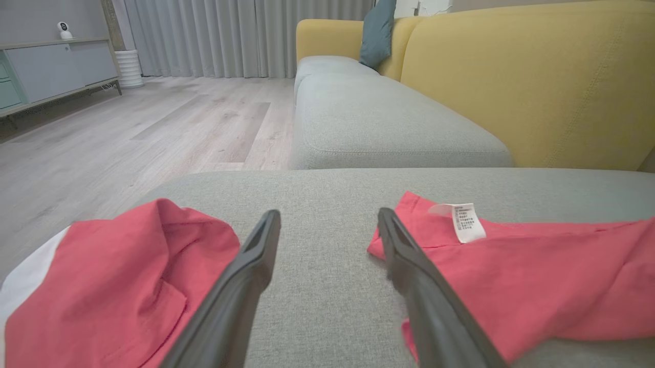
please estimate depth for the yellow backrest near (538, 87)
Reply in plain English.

Looks like 60 cm.

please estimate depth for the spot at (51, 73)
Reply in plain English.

Looks like 162 cm.

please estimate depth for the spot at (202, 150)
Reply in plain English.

Looks like 133 cm.

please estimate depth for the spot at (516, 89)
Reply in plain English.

Looks like 66 cm.

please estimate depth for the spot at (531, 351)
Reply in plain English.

Looks like 17 cm.

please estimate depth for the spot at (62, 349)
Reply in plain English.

Looks like 14 cm.

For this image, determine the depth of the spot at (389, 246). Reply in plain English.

Approximately 9 cm.

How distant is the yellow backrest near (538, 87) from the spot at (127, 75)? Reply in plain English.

Around 339 cm.

